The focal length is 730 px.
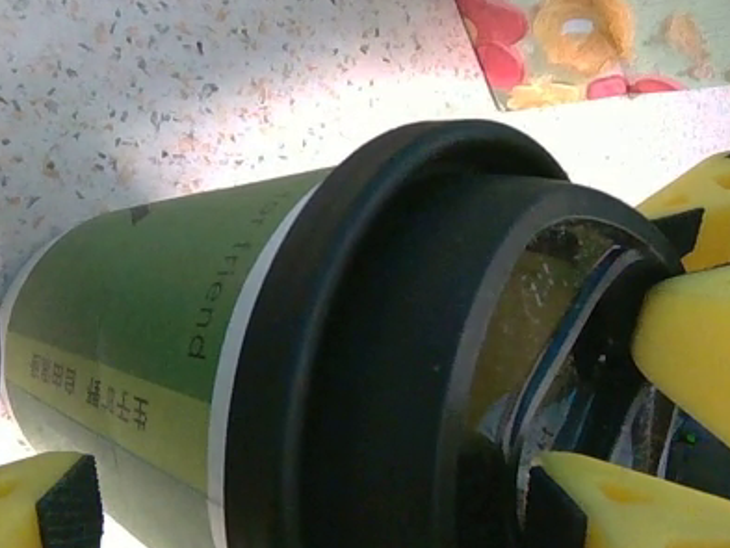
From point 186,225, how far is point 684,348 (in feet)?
0.256

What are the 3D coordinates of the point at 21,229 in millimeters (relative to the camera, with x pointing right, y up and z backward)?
(-79, 10, -160)

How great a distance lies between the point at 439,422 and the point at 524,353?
2.0 cm

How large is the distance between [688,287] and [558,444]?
0.102 ft

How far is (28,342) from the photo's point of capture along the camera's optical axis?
0.138 meters

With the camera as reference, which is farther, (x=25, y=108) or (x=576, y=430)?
(x=25, y=108)

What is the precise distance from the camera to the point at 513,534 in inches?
3.56

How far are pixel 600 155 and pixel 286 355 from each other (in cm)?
35.7

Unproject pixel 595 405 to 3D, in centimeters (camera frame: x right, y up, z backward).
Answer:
(3.5, -2.0, -11.5)

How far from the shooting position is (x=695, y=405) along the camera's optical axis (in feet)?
0.375

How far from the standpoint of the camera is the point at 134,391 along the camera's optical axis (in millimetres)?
102

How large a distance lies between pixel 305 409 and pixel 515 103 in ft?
0.845

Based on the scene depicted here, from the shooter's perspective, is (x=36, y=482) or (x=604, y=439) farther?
(x=604, y=439)

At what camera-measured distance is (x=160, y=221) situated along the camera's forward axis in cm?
12.2

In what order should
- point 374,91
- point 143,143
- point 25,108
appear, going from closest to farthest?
point 25,108 < point 143,143 < point 374,91

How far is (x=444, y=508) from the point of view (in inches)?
2.95

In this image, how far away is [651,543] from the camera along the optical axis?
0.071 m

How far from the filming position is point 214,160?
202 millimetres

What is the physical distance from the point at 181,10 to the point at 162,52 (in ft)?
0.046

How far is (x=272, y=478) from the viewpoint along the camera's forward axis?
77 millimetres

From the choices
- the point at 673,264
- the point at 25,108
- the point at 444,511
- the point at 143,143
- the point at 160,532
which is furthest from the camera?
the point at 143,143

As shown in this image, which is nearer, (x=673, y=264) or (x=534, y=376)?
(x=534, y=376)

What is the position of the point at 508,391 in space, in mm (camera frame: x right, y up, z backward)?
(17, -14, -88)
